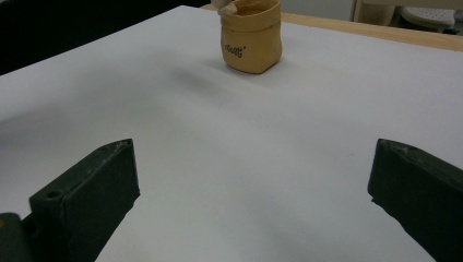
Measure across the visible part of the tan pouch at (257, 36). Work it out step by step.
True size ≈ 7.5 cm
Endpoints: (221, 36), (279, 36)
Size in the image = 279 − 221 = 58 px
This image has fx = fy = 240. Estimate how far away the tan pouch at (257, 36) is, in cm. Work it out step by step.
Distance = focal length × true size ÷ size in the image = 240 × 7.5 ÷ 58 = 31.0 cm
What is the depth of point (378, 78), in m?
0.269
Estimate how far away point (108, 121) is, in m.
0.296
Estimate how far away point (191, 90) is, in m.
0.318
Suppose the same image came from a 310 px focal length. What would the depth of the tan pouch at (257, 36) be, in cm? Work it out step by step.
Distance = focal length × true size ÷ size in the image = 310 × 7.5 ÷ 58 = 40.1 cm
